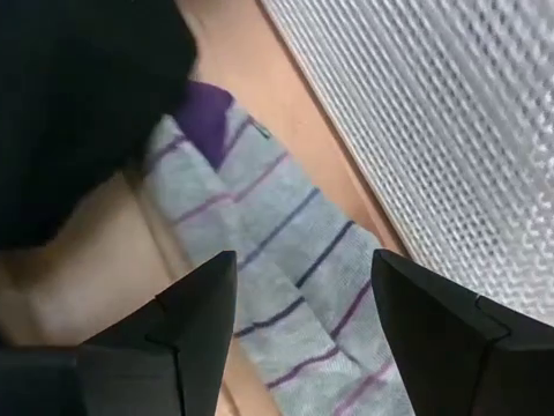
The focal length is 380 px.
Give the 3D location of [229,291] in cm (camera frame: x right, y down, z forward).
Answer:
(-1.2, 2.1, 9.3)

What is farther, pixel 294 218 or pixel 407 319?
pixel 294 218

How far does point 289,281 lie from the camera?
0.471 ft

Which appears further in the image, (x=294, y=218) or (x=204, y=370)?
(x=294, y=218)

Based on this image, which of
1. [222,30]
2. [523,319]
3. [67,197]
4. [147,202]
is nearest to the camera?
[523,319]

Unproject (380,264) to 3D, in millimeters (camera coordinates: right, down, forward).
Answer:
(28, 15, 100)

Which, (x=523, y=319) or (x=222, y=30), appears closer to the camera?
(x=523, y=319)

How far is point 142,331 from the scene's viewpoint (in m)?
0.063

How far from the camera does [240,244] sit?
0.138 metres

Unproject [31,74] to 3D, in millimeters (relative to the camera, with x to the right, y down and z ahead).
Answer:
(-67, -37, 103)

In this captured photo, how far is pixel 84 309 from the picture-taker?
0.121 m

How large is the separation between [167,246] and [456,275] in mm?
113

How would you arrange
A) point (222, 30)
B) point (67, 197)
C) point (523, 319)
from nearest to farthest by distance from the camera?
point (523, 319) → point (67, 197) → point (222, 30)

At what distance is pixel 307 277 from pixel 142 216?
2.65 inches

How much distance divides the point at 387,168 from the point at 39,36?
128mm

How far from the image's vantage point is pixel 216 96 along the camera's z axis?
153 millimetres

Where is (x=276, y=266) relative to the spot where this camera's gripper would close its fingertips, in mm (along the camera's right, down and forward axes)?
(-11, 4, 36)

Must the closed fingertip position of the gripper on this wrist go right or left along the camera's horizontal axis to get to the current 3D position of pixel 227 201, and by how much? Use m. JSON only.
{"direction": "left", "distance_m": 0.029}

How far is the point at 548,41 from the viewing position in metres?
0.088

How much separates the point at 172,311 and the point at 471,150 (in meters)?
0.102

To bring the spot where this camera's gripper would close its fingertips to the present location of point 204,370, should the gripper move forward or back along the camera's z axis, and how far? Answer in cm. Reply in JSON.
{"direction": "back", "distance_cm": 3.3}

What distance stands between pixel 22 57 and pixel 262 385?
0.127 m

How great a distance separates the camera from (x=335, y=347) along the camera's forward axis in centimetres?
14.2

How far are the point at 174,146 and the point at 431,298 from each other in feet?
0.311

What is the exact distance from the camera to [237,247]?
0.137m

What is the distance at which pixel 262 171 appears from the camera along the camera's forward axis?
15.6 centimetres

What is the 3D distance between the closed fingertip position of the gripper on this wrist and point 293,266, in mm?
42
